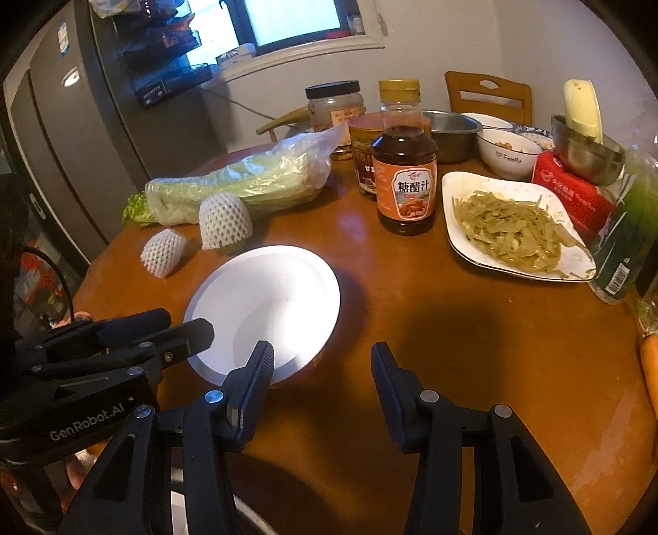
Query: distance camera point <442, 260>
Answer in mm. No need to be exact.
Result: 217 mm
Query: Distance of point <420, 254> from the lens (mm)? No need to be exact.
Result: 227 mm
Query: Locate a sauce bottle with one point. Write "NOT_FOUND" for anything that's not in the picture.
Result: <405, 165>
